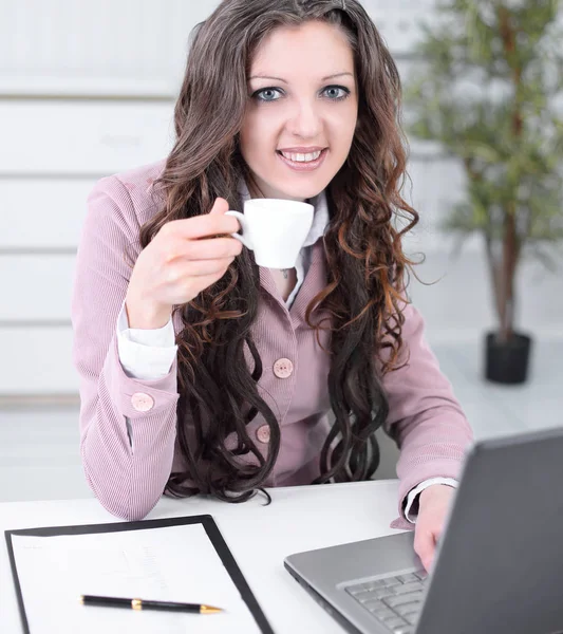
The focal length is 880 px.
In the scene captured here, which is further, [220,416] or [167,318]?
[220,416]

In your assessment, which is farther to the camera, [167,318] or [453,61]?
[453,61]

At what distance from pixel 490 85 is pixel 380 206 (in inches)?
97.9

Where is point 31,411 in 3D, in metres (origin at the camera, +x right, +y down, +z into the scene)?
(-0.94, 0.36, 3.33)

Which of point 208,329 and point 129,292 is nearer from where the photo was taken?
point 129,292

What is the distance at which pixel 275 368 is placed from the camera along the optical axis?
1.39m

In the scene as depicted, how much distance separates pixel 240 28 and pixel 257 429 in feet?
2.00

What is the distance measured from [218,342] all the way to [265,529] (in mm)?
337

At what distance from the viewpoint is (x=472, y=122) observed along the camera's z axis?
3.47 metres

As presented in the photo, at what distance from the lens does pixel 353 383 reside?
4.73 feet

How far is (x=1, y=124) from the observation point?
3.07 meters

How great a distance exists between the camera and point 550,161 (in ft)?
10.8

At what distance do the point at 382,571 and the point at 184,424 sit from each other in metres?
0.47

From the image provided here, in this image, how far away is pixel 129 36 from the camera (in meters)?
3.35

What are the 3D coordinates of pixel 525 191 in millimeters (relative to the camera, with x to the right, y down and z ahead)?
(953, -489, 3451)

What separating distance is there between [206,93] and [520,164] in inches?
86.6

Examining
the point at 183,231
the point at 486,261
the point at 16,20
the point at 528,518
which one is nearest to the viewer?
the point at 528,518

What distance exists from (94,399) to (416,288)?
302cm

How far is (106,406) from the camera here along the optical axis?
116 centimetres

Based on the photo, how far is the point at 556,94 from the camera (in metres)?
3.38

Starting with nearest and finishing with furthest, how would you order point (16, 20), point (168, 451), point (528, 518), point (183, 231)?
point (528, 518) → point (183, 231) → point (168, 451) → point (16, 20)

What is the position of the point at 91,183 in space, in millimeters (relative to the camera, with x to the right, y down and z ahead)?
(-682, -480, 3172)

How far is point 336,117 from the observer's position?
4.43 feet
